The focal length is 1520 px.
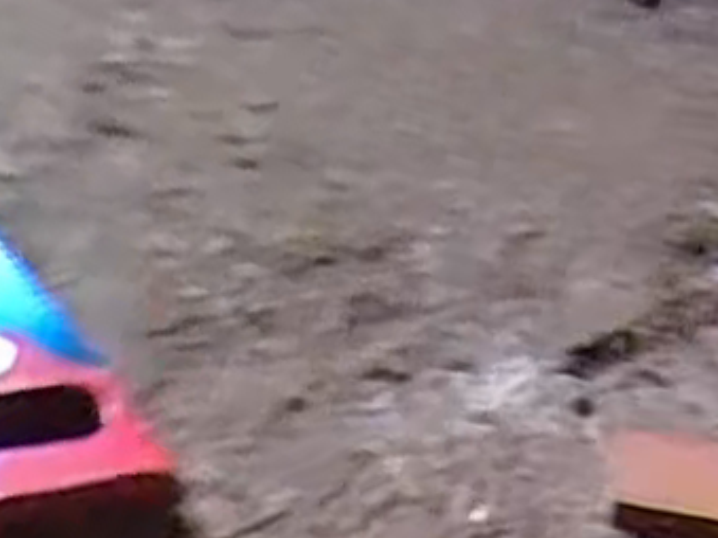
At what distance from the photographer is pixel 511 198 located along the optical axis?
0.761 metres

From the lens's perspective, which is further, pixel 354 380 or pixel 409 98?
pixel 409 98

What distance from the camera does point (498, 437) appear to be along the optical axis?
2.101 feet

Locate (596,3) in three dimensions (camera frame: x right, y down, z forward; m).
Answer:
(0.145, -0.163, 0.944)

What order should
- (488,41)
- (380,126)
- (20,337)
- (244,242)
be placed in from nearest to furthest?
(20,337) < (244,242) < (380,126) < (488,41)

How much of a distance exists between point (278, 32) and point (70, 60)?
0.124 m

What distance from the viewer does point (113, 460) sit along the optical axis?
1.881 ft

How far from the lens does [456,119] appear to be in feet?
2.676

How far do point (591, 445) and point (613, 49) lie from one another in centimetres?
33.4

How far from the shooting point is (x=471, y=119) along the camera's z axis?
2.677ft

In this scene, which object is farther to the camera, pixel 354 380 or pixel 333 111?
pixel 333 111

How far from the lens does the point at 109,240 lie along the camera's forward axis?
0.701 meters

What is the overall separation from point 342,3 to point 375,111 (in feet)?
0.419

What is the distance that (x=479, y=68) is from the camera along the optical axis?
0.861 m

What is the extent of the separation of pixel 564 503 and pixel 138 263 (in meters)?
0.222

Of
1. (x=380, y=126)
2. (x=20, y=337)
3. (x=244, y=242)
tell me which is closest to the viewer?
(x=20, y=337)

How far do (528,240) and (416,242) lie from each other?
0.054m

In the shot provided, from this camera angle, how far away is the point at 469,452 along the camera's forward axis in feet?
2.078

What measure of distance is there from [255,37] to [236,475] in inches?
13.86

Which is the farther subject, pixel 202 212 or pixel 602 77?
pixel 602 77

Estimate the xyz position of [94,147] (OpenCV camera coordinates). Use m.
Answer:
(-0.135, -0.062, 0.773)

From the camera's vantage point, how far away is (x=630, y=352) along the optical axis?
0.685 metres

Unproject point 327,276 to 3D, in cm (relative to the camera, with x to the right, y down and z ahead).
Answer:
(-1.5, 0.3, 71.1)
